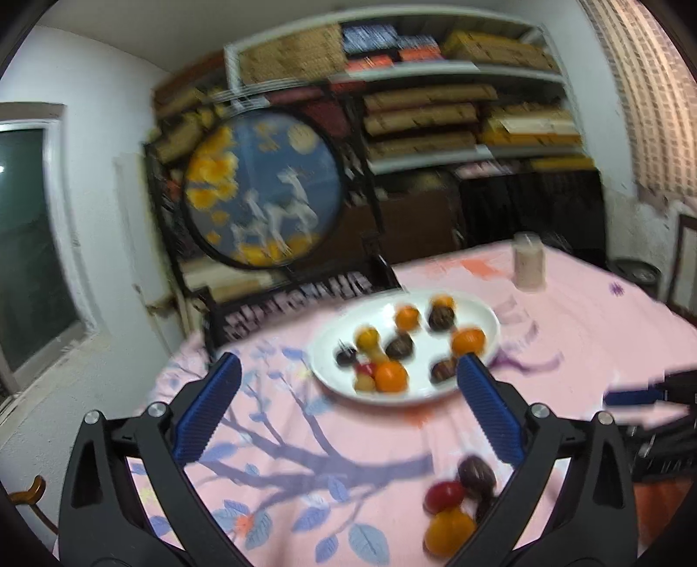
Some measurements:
Estimate how far from the lens pixel x=284, y=145 is.
Answer:
42.8 cm.
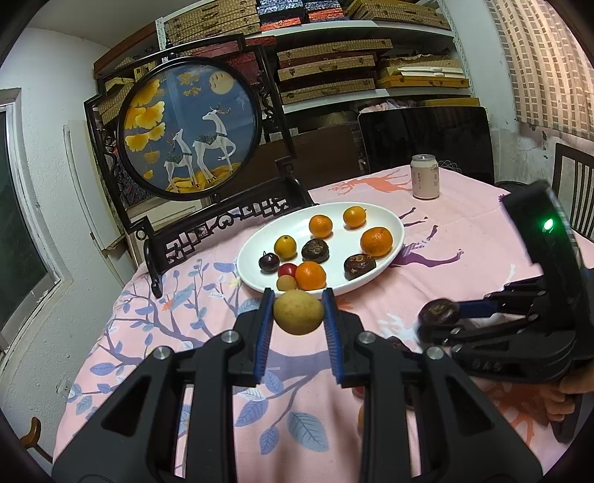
Estimate how far from the lens pixel x=463, y=220 is.
Answer:
32.1 cm.
